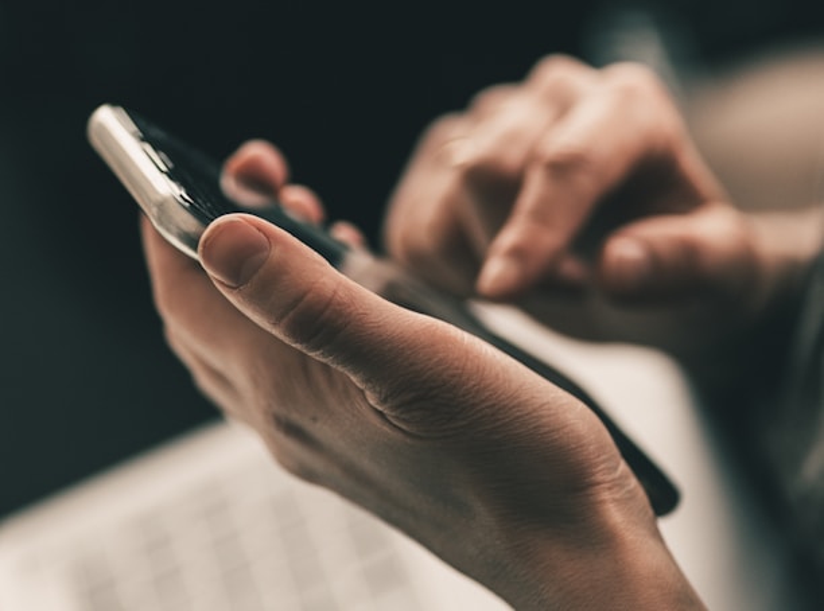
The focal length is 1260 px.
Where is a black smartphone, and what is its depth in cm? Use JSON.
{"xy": [205, 198], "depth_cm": 24.0}
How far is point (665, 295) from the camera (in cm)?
35.0
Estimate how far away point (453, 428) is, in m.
0.22
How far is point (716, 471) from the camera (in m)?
0.36
